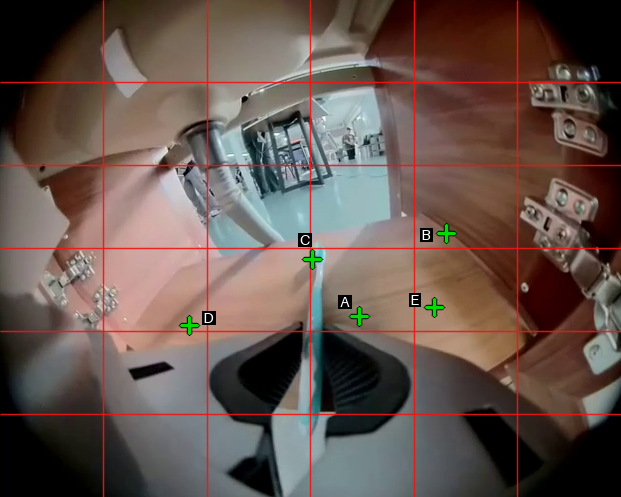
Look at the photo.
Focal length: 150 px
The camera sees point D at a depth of 6.2 inches.
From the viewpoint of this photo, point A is 4.6 inches away.
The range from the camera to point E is 3.8 inches.
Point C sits 7.9 inches from the camera.
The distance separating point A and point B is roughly 6.4 inches.
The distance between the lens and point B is 6.1 inches.
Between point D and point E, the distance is 10.9 inches.
